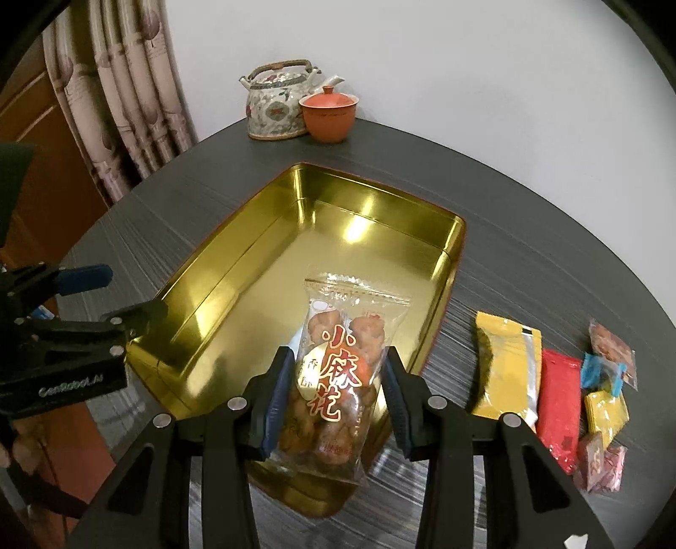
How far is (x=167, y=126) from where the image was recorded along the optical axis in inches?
26.58

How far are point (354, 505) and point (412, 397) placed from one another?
116mm

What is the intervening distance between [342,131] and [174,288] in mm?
317

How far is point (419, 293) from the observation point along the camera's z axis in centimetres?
21.1

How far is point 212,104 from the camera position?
2.016 feet

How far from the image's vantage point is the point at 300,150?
352 mm

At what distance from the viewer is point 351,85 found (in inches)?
14.90

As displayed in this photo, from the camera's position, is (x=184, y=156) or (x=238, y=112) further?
(x=238, y=112)

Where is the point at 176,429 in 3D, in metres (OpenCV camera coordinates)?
(-0.050, 0.046, 0.062)

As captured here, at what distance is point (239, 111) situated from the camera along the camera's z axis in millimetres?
583

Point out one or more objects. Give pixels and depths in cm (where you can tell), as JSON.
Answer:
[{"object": "gold tin tray", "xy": [236, 270], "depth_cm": 22.2}, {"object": "clear twisted-dough snack packet", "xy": [342, 372]}]

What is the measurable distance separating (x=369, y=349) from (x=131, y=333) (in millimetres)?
126

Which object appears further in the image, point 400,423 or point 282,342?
point 282,342

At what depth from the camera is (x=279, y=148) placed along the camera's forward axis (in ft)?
1.179

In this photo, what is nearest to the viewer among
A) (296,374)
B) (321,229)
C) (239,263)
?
(296,374)

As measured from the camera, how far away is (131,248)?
251 mm

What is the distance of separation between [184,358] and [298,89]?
397 millimetres

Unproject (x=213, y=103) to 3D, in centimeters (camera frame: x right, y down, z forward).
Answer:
(-38.6, -57.2, 60.5)
